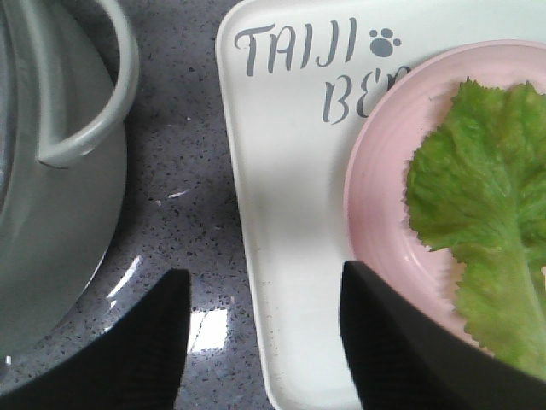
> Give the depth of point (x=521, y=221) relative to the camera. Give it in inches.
9.8 inches
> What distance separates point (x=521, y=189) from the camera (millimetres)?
251 millimetres
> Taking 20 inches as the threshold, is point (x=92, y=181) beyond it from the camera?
No
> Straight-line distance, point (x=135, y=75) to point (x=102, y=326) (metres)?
0.175 metres
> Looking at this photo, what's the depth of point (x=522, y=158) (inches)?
10.0 inches
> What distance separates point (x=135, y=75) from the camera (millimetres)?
155 millimetres
